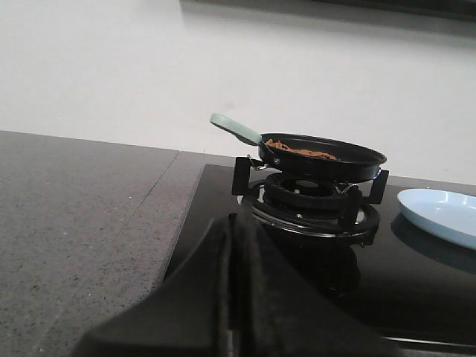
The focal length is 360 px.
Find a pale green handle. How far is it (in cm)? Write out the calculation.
Pixel: (235, 129)
Edges: (210, 117), (260, 142)
Span in pixels = √((260 - 210)² + (142 - 117)²) = 56 px
Real span ≈ 6.2 cm
Depth = focal length × real span / span in pixels = 360 × 6.2 / 56 = 39.9 cm
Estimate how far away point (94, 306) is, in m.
0.264
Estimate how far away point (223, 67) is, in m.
0.704
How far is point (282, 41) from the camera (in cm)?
69.1
